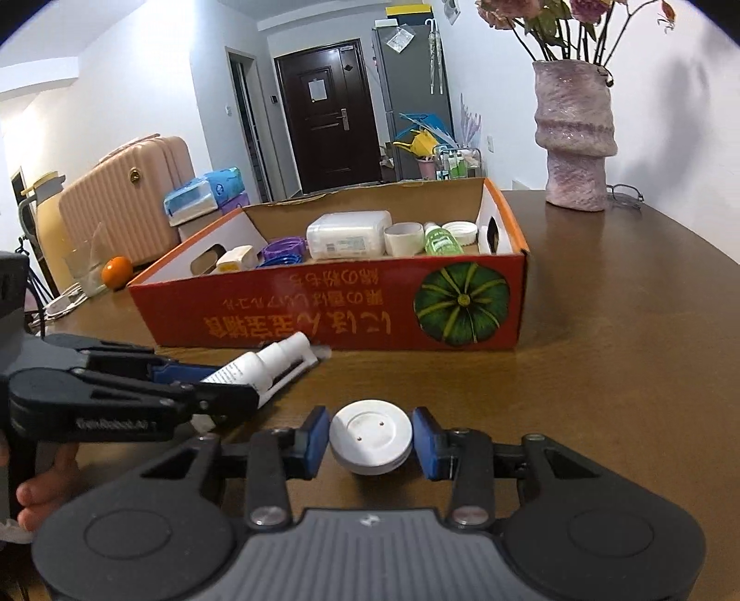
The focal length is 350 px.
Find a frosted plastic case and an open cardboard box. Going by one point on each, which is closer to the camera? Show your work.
Frosted plastic case: pixel (348, 234), depth ~ 35.7 cm
Open cardboard box: pixel (333, 315), depth ~ 22.5 cm
Depths: 22.5 < 35.7
Answer: open cardboard box
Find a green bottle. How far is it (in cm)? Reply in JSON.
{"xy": [442, 241], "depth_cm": 30.9}
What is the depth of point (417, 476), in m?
0.157
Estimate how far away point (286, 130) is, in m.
4.048
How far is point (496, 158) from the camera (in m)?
1.509
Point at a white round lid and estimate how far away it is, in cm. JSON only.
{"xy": [370, 437], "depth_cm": 13.7}
